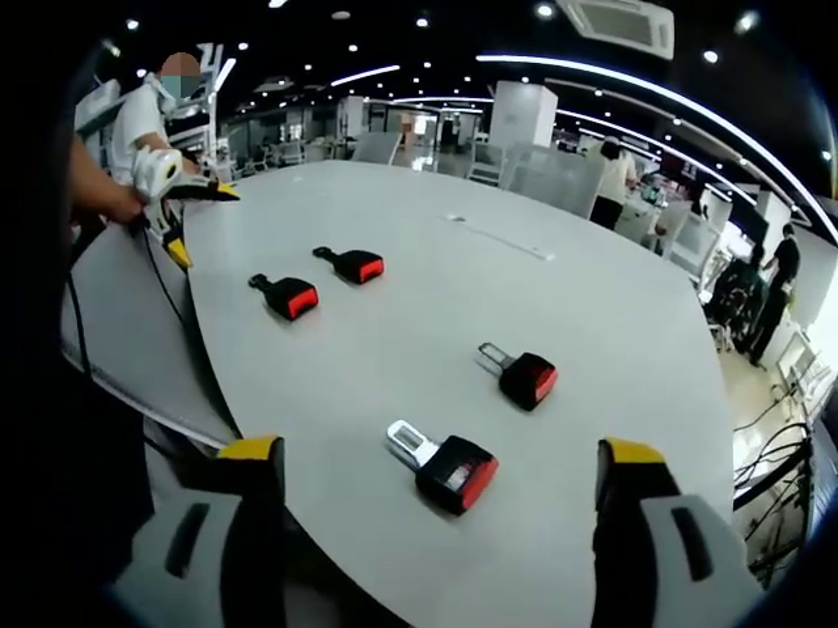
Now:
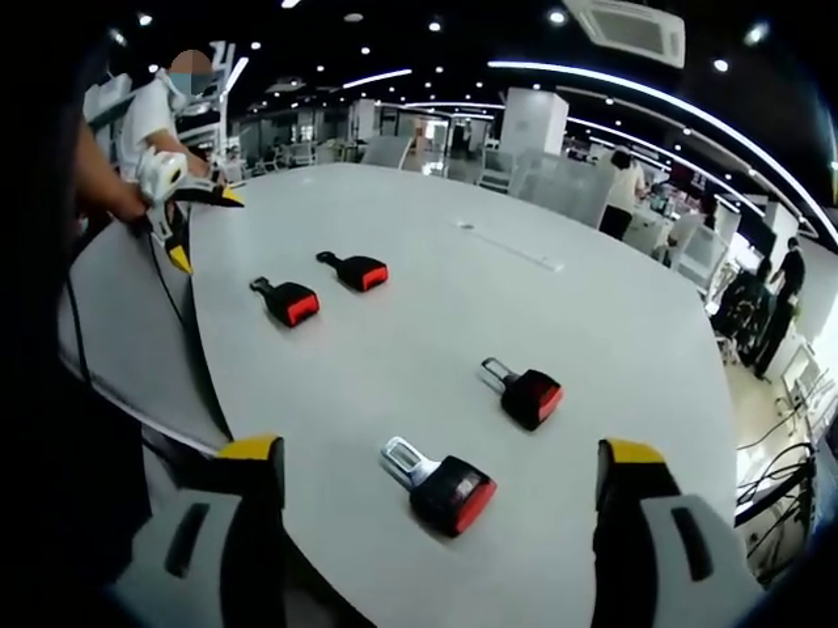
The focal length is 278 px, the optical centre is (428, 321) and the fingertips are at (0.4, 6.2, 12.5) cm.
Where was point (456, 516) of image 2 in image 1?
[460, 493]
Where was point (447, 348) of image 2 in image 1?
[443, 336]
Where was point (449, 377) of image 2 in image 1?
[446, 364]
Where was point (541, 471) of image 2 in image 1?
[540, 449]
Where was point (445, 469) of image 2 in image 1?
[448, 448]
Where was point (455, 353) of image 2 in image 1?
[451, 340]
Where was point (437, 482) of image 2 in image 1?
[441, 461]
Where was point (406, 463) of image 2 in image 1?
[410, 445]
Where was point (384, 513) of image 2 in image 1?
[388, 495]
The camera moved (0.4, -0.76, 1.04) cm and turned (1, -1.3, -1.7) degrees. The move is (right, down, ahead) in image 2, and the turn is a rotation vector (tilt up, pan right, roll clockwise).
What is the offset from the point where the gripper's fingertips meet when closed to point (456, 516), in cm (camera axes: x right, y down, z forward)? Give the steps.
In image 1: (460, 493)
Lens distortion: too large to triangulate
Depth ≈ 14.8 cm
Right of the camera ≈ 1.8 cm
Down from the camera ≈ 12.7 cm
Offset = (right, down, depth) - fingertips = (1.8, 12.7, 14.8) - (0.4, 6.2, 12.5) = (1.4, 6.5, 2.3) cm
Is that point where the fingertips would close? no
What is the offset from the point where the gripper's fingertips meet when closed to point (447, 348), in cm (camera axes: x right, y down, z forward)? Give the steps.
In image 1: (443, 336)
Lens distortion: small
Corrected for the turn = (443, 336) rotated by (-1, 1.3, 1.7) degrees = (449, 341)
Parallax in y = 341 - 348 = -7 px, too small to triangulate
Depth ≈ 31.1 cm
Right of the camera = (x - centre x) · depth / focal length = (447 - 428) · 31.1 / 278 = 2.1 cm
Down from the camera = (y - centre y) · depth / focal length = (348 - 321) · 31.1 / 278 = 3.0 cm
Offset = (right, down, depth) - fingertips = (2.1, 3.0, 31.1) - (0.4, 6.2, 12.5) = (1.7, -3.2, 18.6) cm
Is that point where the fingertips would close? no
